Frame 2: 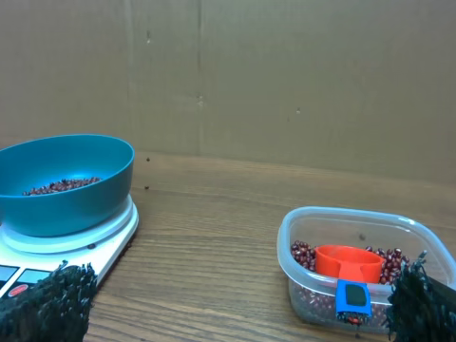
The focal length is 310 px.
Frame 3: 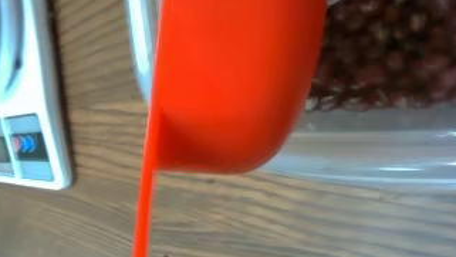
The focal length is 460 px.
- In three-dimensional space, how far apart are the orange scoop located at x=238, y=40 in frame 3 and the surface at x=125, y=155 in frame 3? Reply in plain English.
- I'd say 221 millimetres.
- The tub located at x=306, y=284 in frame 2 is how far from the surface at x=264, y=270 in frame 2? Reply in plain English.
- The distance is about 108 millimetres.
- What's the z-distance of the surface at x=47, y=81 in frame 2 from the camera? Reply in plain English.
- 648 millimetres, roughly.
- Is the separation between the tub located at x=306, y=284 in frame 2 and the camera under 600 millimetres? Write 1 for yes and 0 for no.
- 1
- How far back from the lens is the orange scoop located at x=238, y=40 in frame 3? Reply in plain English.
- Looks like 93 millimetres.
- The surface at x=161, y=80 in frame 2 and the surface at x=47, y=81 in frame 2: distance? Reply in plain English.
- Around 247 millimetres.
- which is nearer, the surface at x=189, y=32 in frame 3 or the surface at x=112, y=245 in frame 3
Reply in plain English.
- The closer one is the surface at x=189, y=32 in frame 3.
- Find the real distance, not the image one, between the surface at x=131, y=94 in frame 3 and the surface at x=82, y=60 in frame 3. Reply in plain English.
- I get 60 millimetres.
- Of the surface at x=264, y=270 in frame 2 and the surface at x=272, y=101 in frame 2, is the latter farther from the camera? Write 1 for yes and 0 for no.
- 1
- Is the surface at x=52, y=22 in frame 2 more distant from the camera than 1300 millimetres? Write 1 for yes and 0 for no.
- 0
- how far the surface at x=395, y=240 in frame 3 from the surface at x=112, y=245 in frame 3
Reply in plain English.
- approx 201 millimetres
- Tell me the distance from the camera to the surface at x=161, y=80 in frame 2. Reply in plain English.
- The camera is 599 millimetres from the surface at x=161, y=80 in frame 2.
